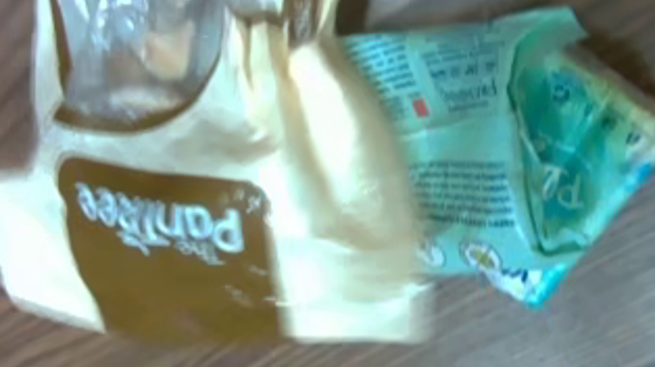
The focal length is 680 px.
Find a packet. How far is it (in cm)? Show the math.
Pixel: (537, 138)
Endpoints: (486, 24), (574, 262)
Apparent size = √((574 − 486)² + (262 − 24)²) = 254 px
Physical size ≈ 7.6 cm
Depth = focal length × physical size / apparent size = 680 × 7.6 / 254 = 20.3 cm
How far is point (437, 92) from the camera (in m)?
0.202
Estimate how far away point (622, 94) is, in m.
0.188
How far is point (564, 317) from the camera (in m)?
0.259
